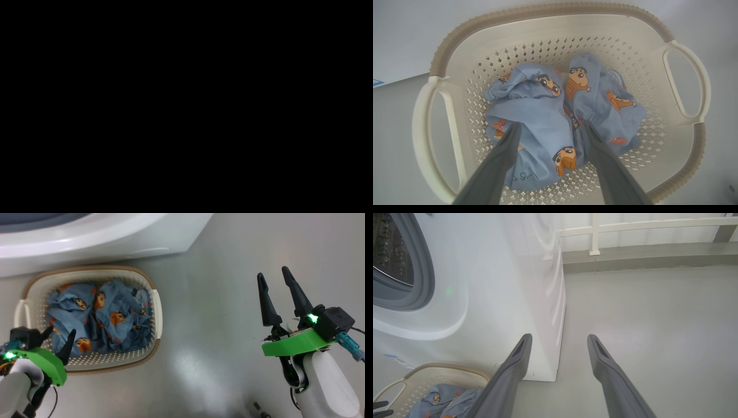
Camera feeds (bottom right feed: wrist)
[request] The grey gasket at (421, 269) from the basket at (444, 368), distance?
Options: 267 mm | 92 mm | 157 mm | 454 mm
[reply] 267 mm
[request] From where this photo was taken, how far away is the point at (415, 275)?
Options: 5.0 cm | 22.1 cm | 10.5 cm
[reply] 22.1 cm
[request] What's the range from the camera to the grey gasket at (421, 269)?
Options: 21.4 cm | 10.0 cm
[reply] 21.4 cm
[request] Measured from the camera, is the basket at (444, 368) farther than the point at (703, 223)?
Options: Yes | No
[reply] No
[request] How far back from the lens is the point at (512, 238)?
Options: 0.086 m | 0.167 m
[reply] 0.167 m
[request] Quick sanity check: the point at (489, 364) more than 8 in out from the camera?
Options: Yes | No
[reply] Yes
